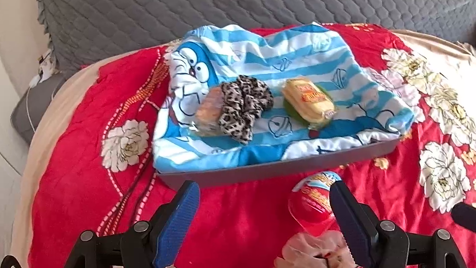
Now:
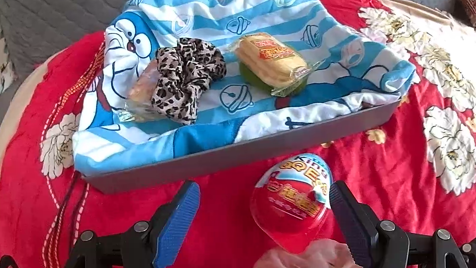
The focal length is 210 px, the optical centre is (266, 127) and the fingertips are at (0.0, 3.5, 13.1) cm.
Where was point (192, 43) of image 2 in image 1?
[249, 81]
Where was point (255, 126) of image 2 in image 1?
[296, 150]
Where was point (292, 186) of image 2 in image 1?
[318, 191]
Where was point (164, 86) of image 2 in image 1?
[229, 113]
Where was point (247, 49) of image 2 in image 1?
[292, 91]
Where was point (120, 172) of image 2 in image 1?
[195, 172]
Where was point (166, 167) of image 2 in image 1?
[230, 172]
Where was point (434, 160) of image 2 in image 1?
[425, 184]
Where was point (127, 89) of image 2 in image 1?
[190, 108]
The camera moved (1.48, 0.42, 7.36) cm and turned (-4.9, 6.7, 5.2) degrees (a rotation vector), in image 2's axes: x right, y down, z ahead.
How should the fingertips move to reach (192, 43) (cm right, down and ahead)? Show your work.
In image 1: (249, 81)
Lens distortion: too large to triangulate
Depth ~ 19.1 cm
Right of the camera ~ -7.5 cm
Down from the camera ~ -8.5 cm
Offset = (right, down, depth) - fingertips = (-7.5, -8.5, 19.1) - (0.0, 3.5, 13.1) = (-7.5, -12.0, 6.0) cm
Would closing now pinch that exact spot? no
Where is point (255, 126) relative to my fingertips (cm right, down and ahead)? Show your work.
In image 1: (296, 150)
Lens distortion: small
Corrected for the turn = (296, 150) rotated by (4.9, -6.7, -5.2) degrees = (272, 130)
Disparity in x = 272 - 255 = 17 px
Pixels from centre = 272 - 266 = 6 px
Depth = (focal length * move right - pixels from centre * move ahead) / disparity = (210 * 1.48 - 6 * 7.36) / 17 = (310.8 - 44.16) / 17 = 266.64 / 17 = 15.7 cm
Right of the camera = (x - centre x) * depth / focal length = (255 - 266) * 15.7 / 210 = -0.8 cm
Down from the camera = (y - centre y) * depth / focal length = (126 - 127) * 15.7 / 210 = -0.1 cm
Offset = (right, down, depth) - fingertips = (-0.8, -0.1, 15.7) - (0.0, 3.5, 13.1) = (-0.8, -3.6, 2.6) cm
Would closing now pinch that exact spot? no
